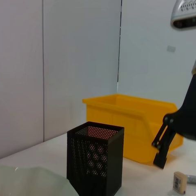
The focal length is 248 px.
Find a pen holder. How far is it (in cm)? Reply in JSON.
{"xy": [94, 159], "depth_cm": 38.0}
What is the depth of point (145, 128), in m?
0.511
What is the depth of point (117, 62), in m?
0.958
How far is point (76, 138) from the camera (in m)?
0.388
